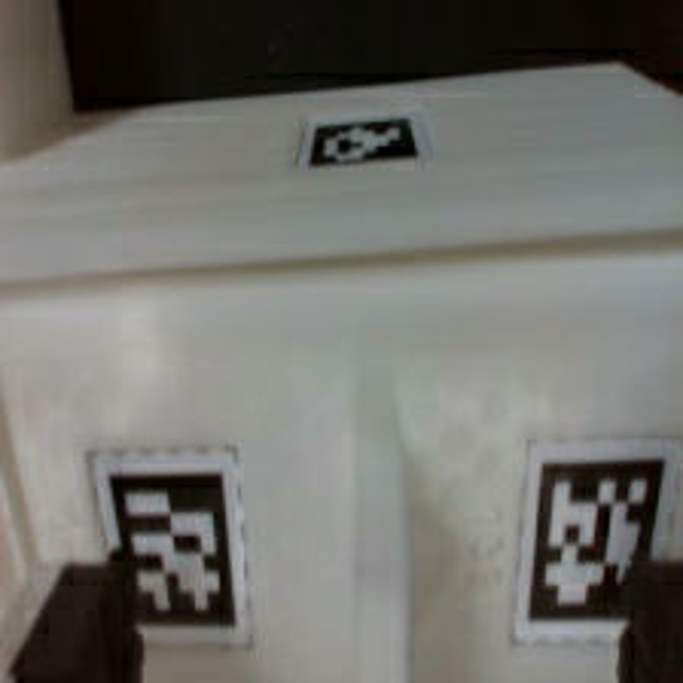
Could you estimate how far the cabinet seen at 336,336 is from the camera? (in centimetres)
7.7 cm, roughly.
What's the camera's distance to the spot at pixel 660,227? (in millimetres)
Roughly 73 mm from the viewpoint.
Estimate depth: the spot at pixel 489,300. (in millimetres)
Looks like 75 mm.
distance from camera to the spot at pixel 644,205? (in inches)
Maybe 2.9 in.
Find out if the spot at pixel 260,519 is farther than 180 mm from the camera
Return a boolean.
False
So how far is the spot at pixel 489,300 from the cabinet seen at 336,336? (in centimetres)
approx 2.4 cm
